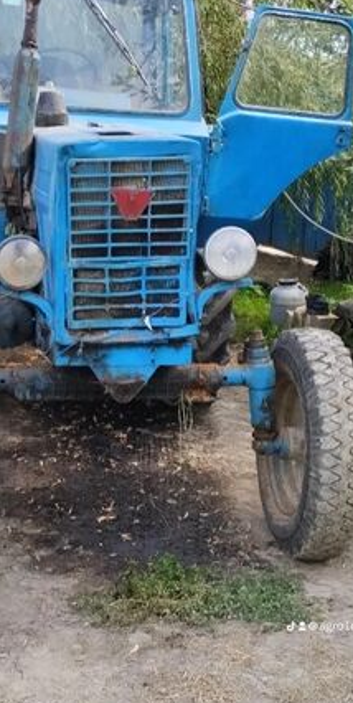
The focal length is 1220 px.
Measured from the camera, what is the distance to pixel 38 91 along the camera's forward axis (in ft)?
15.7

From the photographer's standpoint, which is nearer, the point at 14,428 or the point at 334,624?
the point at 334,624

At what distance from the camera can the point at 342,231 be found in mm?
7940

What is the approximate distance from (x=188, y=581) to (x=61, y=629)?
528 mm

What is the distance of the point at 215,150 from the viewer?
4953 mm

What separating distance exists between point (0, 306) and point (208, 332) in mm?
1273

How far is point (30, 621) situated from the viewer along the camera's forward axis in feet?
13.6

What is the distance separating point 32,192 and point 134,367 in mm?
845

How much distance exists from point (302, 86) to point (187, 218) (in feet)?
4.31

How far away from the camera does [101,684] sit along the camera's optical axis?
3744 mm

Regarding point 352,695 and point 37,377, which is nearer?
point 352,695

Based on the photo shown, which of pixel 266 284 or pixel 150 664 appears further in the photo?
pixel 266 284

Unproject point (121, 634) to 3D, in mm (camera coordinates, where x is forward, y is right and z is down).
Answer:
(4061, -183, 936)

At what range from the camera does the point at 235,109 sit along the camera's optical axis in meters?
4.85

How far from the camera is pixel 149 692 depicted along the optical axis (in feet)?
12.1

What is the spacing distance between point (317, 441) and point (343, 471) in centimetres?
14

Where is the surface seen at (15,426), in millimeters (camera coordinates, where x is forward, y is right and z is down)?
(6356, -838, 391)

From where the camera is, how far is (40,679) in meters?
3.76

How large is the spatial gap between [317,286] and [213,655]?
6.82 m

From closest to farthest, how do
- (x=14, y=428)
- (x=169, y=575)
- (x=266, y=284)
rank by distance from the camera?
(x=169, y=575) → (x=14, y=428) → (x=266, y=284)

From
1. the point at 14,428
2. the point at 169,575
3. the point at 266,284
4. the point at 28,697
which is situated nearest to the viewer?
the point at 28,697

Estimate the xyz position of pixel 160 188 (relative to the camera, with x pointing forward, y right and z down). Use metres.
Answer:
(4.48, -0.06, -0.60)

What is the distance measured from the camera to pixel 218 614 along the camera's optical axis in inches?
164
